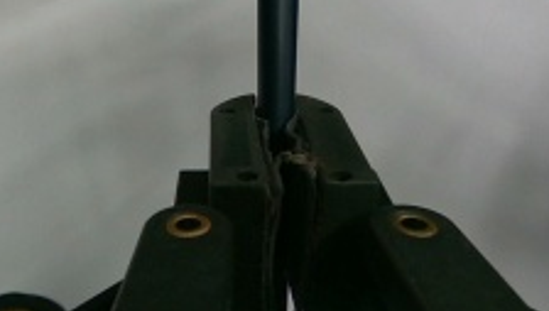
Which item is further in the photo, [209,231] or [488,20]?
[488,20]

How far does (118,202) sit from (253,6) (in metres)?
0.16

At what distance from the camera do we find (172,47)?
0.25 metres

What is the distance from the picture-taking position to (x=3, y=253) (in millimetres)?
161

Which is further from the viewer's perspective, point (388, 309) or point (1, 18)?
point (1, 18)

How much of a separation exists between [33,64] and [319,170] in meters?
0.18

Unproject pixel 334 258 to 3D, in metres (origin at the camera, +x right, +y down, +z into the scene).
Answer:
(0.009, 0.015, 0.080)

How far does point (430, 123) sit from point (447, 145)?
14 mm

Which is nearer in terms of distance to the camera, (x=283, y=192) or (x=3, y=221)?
(x=283, y=192)

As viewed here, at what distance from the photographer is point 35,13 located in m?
0.24

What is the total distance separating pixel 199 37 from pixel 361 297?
205 mm

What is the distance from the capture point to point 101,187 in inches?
7.43

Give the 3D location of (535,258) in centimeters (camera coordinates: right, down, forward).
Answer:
(10.9, 4.3, 23.9)

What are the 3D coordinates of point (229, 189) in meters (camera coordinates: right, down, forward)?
(-0.006, 0.005, 0.073)

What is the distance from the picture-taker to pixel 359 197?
0.08 meters

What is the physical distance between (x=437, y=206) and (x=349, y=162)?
0.562 ft

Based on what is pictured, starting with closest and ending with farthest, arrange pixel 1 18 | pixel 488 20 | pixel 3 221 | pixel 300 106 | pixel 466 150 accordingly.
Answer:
pixel 300 106
pixel 3 221
pixel 1 18
pixel 466 150
pixel 488 20

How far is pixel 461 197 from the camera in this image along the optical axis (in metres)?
0.25

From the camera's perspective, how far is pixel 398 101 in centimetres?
28.1

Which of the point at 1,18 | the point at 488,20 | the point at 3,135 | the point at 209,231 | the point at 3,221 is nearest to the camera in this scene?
the point at 209,231

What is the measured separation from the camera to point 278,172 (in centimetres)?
8.4

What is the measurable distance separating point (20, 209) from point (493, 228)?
193mm

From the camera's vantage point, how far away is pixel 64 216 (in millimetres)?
177
